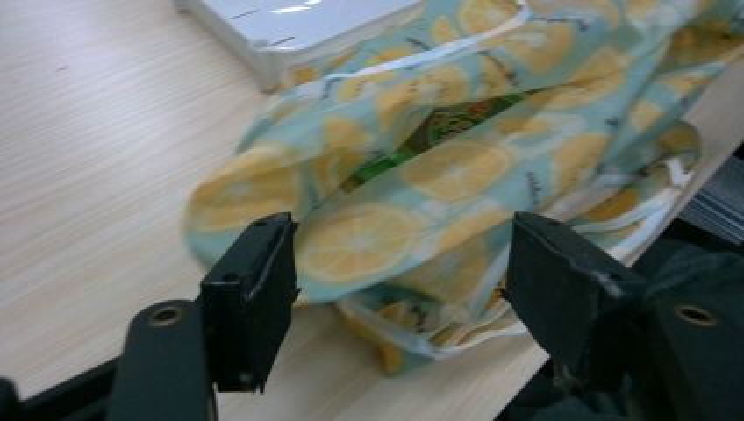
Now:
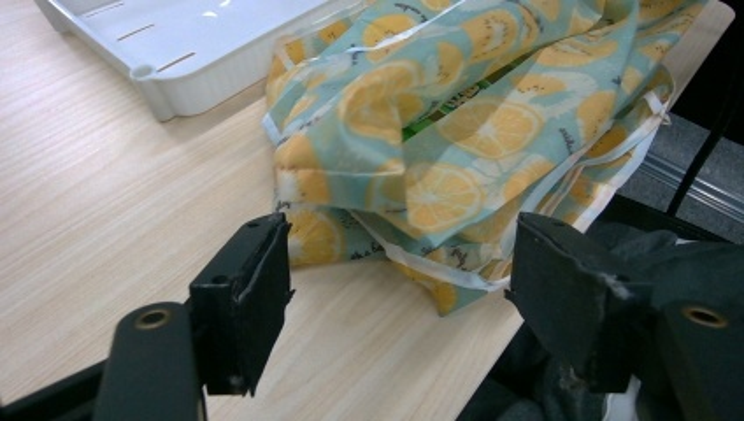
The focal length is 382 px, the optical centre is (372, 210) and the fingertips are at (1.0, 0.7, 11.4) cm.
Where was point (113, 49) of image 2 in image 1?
[230, 25]
